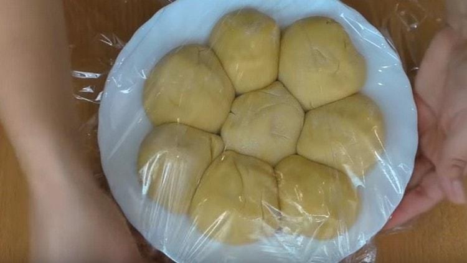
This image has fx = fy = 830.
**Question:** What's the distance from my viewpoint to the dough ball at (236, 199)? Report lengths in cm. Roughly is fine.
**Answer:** 64 centimeters

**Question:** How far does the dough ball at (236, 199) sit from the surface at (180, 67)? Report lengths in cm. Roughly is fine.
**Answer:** 11 centimeters

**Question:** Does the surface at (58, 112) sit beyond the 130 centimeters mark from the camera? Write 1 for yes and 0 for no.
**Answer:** 0

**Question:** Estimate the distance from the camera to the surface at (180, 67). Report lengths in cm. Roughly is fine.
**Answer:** 66 centimeters

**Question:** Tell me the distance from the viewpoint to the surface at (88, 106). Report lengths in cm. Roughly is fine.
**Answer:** 71 centimeters

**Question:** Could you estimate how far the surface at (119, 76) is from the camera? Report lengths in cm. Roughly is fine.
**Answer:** 67 centimeters

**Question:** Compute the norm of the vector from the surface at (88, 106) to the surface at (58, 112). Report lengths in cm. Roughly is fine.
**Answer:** 8 centimeters

